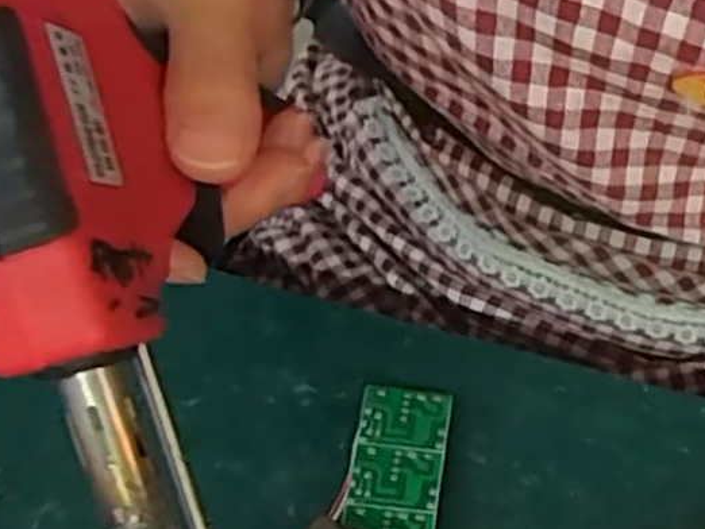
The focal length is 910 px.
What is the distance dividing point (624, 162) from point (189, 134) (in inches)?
4.65

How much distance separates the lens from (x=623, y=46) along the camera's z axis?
8.61 inches

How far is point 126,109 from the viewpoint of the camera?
0.222m

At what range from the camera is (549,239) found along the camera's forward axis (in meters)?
0.351

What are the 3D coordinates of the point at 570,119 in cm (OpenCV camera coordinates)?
(6.1, -4.0, 25.0)

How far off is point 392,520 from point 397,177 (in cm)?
18.9

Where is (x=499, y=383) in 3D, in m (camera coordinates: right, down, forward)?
(0.049, 0.040, 0.298)

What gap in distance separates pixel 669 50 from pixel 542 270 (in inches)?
6.63

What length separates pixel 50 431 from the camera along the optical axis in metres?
0.335

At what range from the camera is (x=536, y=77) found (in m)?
0.243

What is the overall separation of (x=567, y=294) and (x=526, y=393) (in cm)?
8.7

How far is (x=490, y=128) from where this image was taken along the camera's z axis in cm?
29.0

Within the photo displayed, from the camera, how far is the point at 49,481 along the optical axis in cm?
32.6

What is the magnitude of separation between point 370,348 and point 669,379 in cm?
12.9

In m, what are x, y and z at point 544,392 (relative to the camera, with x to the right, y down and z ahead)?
(0.063, 0.042, 0.291)

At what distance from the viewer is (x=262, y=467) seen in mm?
307

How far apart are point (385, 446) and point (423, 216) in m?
0.148

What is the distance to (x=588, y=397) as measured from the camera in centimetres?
28.5
